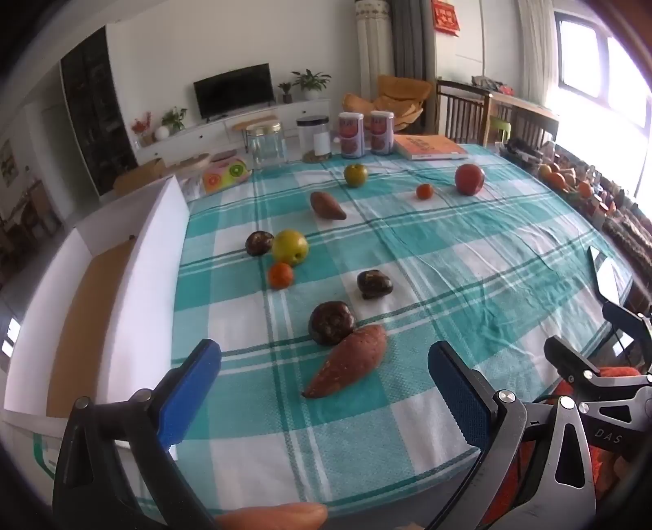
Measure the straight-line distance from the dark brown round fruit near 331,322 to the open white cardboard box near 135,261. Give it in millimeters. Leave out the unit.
228

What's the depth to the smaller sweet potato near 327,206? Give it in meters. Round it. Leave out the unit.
0.40

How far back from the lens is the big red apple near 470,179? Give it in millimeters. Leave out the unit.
418

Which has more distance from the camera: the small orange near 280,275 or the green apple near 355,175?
green apple

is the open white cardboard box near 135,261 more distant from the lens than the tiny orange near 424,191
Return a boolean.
False

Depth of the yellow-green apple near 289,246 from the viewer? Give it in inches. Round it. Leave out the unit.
13

